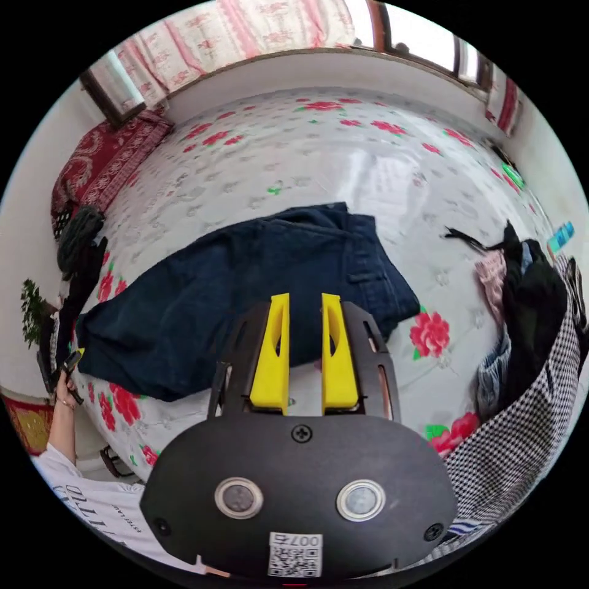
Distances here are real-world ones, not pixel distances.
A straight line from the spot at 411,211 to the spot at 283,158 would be 0.463 m long.
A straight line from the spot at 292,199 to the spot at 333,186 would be 0.125 m long.
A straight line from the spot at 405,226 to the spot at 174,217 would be 0.739 m long.
